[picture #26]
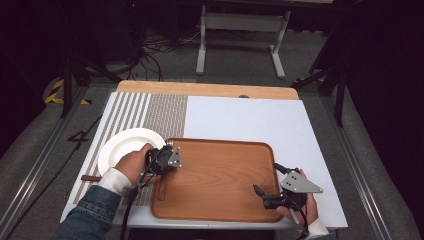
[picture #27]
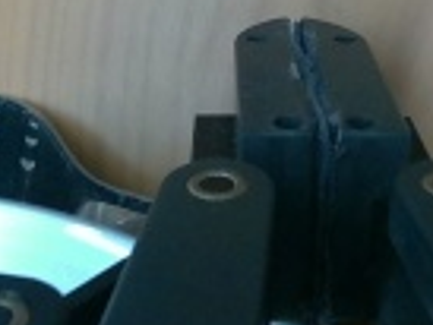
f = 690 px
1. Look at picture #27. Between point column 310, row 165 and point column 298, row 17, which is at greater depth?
Point column 298, row 17 is the more distant one.
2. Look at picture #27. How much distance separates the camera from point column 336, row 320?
Close to 0.086 m.
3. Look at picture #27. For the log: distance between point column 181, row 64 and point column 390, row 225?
My estimate is 0.056 m.
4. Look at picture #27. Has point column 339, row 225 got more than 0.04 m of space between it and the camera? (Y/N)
Y
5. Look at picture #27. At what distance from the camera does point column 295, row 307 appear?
I'd say 0.087 m.
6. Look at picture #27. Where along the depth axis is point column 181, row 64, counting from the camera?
I'd estimate 0.118 m.
